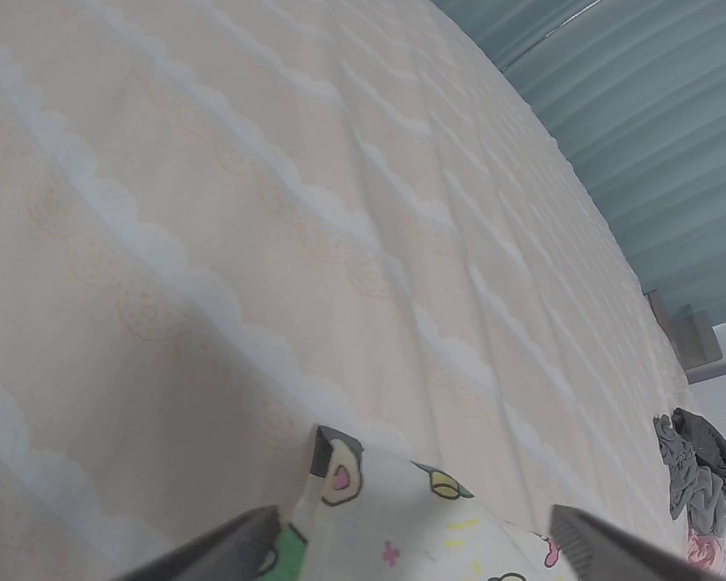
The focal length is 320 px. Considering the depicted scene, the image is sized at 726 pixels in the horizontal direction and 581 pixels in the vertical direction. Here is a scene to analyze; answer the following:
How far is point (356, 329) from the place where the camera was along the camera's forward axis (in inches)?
5.47

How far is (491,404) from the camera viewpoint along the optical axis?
167mm

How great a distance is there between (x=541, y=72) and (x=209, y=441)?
138.6cm

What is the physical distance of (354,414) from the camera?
0.12m

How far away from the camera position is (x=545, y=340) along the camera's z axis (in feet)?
0.81

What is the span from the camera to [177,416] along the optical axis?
0.09 m

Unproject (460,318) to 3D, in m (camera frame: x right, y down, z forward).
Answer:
(0.058, 0.016, 0.185)

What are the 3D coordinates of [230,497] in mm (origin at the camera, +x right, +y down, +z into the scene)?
(-44, 62, 85)

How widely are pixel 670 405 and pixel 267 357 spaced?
105.0 cm

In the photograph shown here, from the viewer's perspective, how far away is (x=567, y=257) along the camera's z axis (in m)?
0.40

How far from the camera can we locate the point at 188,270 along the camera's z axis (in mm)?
113

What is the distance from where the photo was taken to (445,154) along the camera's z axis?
0.918 feet

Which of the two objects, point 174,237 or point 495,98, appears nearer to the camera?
point 174,237

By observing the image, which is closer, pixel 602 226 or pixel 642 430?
pixel 642 430

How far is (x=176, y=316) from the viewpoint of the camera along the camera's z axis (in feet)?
0.34

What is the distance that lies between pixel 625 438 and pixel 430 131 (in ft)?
1.43

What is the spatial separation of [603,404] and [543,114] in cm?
118.5

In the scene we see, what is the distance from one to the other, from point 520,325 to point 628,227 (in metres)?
1.42

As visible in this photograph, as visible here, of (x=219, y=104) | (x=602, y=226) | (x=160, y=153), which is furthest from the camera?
(x=602, y=226)

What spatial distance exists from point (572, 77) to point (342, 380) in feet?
4.46

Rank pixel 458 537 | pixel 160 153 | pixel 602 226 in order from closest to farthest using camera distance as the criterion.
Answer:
1. pixel 458 537
2. pixel 160 153
3. pixel 602 226

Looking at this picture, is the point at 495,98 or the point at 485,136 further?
the point at 495,98

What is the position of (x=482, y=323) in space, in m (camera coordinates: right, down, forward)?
(0.077, 0.020, 0.195)
